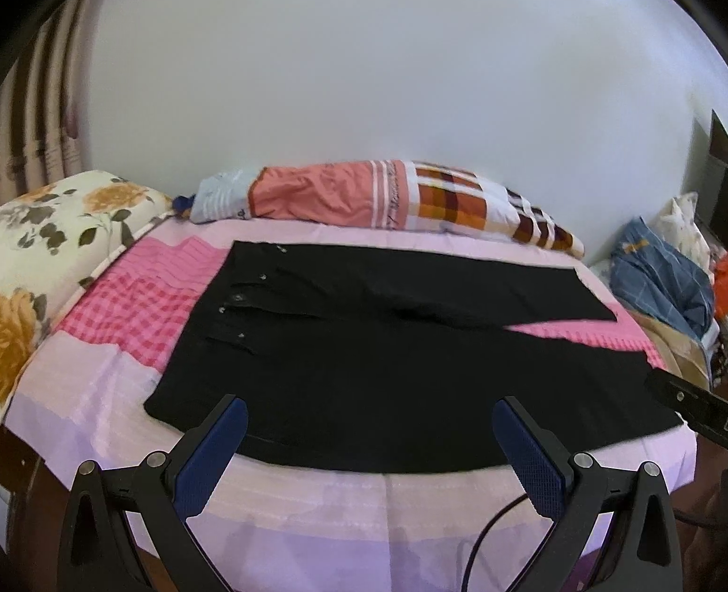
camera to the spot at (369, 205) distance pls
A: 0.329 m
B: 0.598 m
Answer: B
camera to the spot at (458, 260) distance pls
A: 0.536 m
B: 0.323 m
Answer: A
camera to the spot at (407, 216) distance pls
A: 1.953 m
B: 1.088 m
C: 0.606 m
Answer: C
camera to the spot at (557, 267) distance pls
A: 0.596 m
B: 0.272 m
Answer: A
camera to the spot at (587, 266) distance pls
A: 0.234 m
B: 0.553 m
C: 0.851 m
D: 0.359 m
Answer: C
